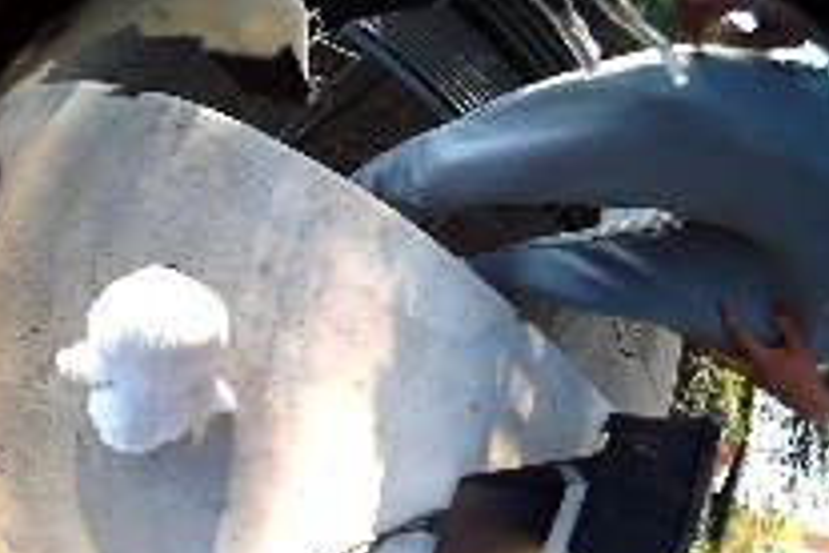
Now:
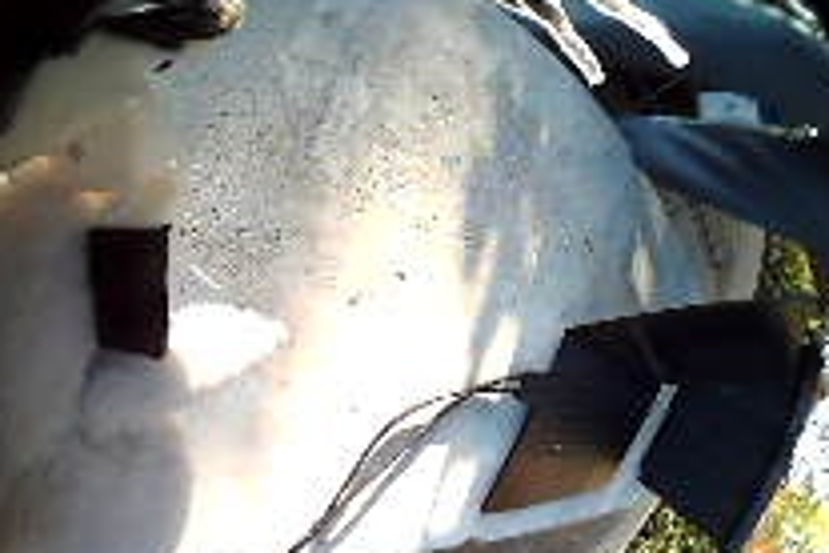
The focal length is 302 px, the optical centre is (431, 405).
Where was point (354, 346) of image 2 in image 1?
[301, 518]
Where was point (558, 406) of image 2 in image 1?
[466, 528]
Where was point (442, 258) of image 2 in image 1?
[358, 451]
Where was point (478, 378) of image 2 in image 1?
[391, 525]
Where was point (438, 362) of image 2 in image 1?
[362, 519]
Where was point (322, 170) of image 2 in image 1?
[270, 408]
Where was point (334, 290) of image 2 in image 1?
[285, 486]
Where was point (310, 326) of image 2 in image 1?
[270, 510]
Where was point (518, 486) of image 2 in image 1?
out of view
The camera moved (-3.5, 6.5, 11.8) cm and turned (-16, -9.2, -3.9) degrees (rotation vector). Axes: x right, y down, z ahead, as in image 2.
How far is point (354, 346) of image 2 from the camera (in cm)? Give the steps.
Match in image 1: (301, 518)
Lens distortion: too large to triangulate
Depth by eye: about 21.2 cm
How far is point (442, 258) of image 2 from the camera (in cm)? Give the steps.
Match in image 1: (358, 451)
Lens distortion: too large to triangulate
Depth by eye: about 21.4 cm
